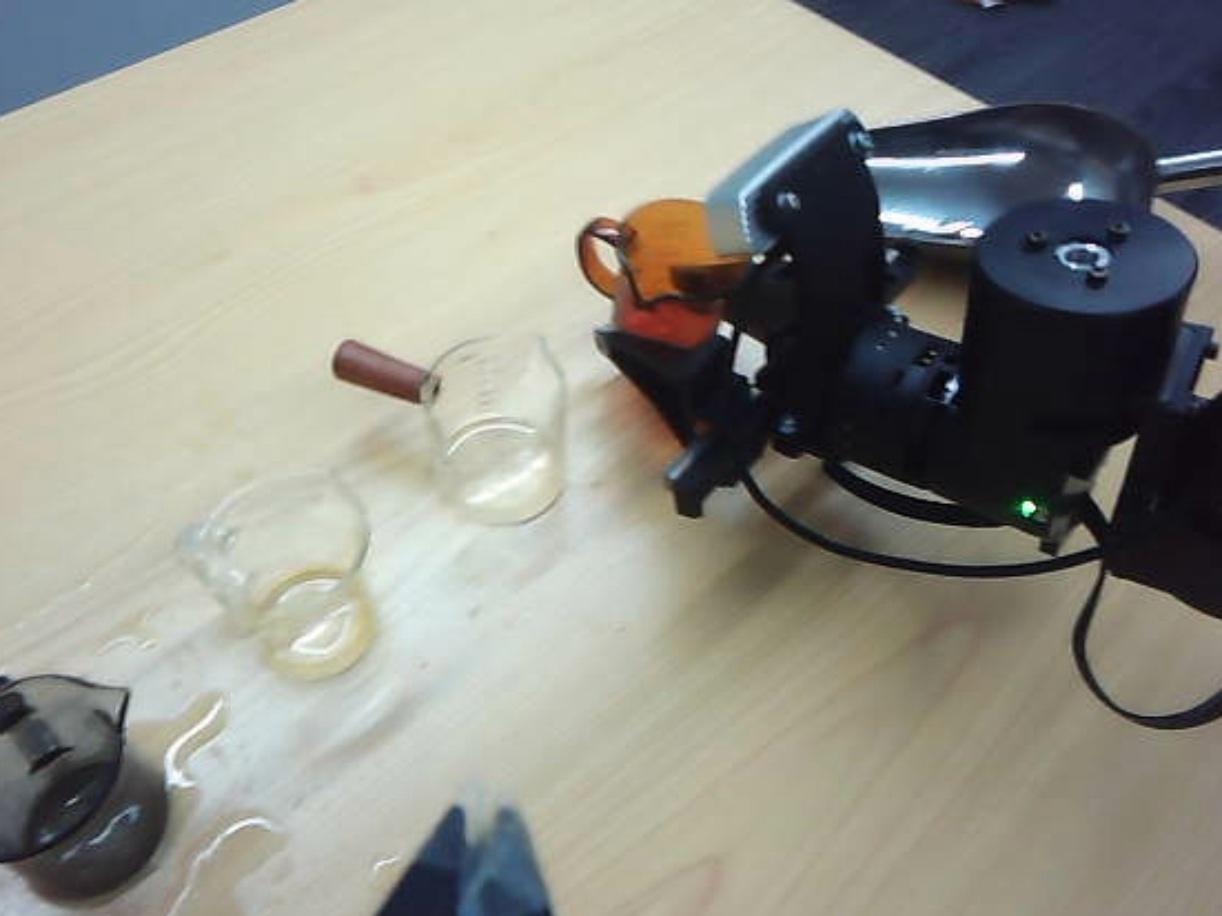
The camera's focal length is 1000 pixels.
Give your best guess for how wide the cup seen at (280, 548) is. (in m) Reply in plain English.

The physical width of the cup seen at (280, 548) comes out to 0.068 metres.

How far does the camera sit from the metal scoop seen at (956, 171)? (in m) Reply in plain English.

Along the camera's viewing axis, the metal scoop seen at (956, 171) is 0.555 metres out.

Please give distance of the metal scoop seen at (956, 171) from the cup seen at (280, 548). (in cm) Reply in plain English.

Between the metal scoop seen at (956, 171) and the cup seen at (280, 548), the distance is 40.7 centimetres.

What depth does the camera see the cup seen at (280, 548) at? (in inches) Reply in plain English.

The camera is separated from the cup seen at (280, 548) by 16.9 inches.

